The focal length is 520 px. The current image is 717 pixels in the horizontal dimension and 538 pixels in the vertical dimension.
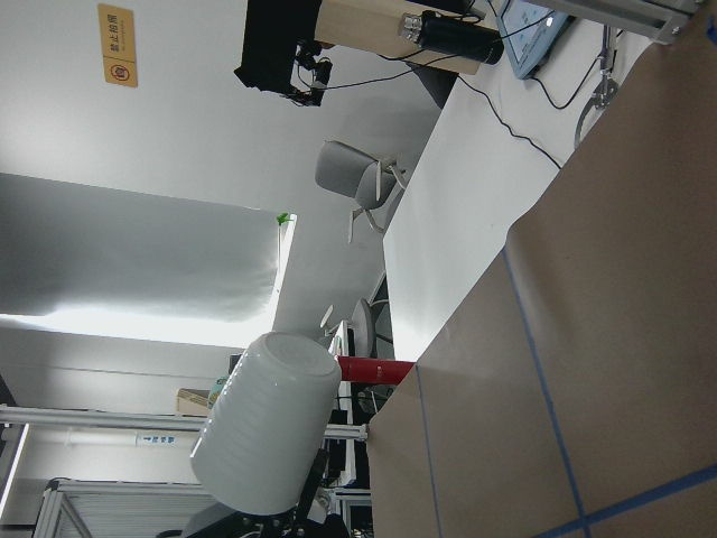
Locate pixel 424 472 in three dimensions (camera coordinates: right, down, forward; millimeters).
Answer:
(126, 404, 1019)

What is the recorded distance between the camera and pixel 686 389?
18.48 inches

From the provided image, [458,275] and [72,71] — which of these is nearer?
[458,275]

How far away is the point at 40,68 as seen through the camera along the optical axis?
2.533 metres

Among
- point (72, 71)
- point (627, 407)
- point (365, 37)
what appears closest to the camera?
point (627, 407)

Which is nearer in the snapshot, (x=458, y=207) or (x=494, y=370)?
(x=494, y=370)

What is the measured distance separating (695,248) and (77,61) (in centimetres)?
282.0

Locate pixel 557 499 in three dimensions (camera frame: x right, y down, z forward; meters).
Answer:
(0.238, 0.280, 0.624)

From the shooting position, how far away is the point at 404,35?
110.4 cm

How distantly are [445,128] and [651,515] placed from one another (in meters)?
1.081

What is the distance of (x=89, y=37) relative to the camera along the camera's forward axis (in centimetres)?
242.6

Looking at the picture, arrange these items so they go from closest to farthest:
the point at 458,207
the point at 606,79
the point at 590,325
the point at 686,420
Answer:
the point at 686,420 → the point at 590,325 → the point at 606,79 → the point at 458,207

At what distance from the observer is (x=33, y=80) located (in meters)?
2.573

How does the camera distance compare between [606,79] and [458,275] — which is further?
[458,275]

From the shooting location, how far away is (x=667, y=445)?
48.2 centimetres

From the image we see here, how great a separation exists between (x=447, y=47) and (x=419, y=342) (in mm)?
730

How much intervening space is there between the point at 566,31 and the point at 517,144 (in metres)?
0.211

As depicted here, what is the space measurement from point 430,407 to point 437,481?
13.5cm

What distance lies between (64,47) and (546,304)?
8.713 feet

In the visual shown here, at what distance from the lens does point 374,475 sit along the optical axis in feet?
4.295

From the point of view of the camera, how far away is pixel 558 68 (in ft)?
2.979

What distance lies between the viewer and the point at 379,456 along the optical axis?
4.219 ft

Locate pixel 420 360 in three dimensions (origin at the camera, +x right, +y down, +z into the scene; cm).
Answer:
(12.9, 19.7, 109.6)
